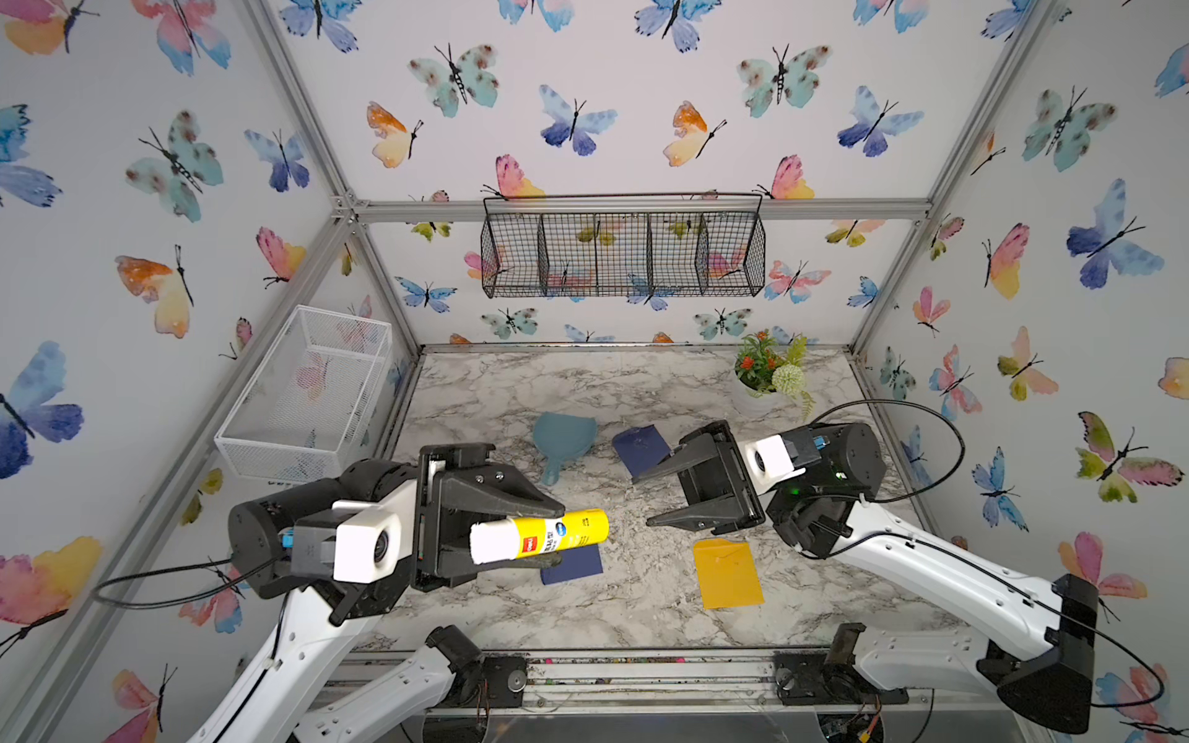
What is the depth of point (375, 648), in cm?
79.1
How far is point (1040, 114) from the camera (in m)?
0.730
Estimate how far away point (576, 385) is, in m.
1.161
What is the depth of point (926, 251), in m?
1.003
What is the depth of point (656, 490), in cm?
98.0
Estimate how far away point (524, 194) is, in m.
0.952
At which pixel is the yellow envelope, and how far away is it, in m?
(729, 577), 0.866 m
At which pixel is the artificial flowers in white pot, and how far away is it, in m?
(763, 366), 0.991 m
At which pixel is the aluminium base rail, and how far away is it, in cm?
(592, 682), 76.5 cm
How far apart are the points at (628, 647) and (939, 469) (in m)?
0.782
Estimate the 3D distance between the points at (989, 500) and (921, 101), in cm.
71.9
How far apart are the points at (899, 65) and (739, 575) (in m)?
0.919
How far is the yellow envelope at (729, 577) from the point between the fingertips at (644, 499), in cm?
55.9
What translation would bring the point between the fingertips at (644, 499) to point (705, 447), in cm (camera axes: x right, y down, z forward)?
5.7, -4.3, 1.8
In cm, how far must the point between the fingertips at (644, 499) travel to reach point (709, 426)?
10.0
